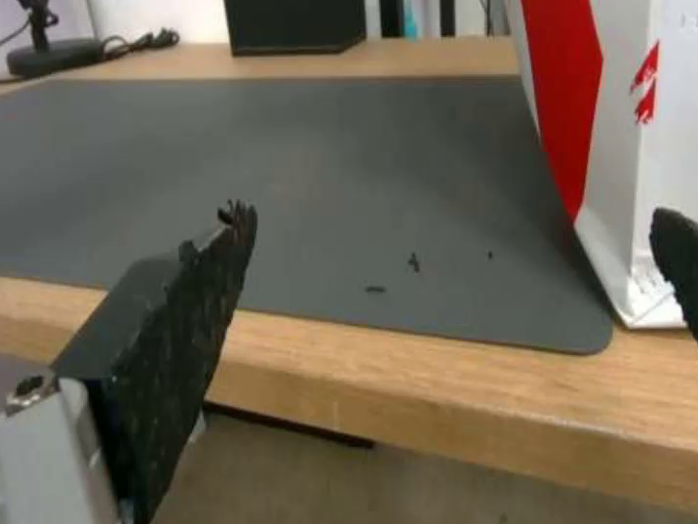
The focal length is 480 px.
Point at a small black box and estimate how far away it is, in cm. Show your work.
Location: (302, 11)
Opposite edges: (227, 18), (364, 6)
Size in pixels = √((364 - 227)² + (18 - 6)²) = 138 px
Real size ≈ 22.8 cm
Depth = focal length · real size / size in pixels = 480 · 22.8 / 138 = 79.3 cm
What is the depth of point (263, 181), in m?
0.393
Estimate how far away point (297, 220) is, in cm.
34.1
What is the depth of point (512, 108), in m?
0.481
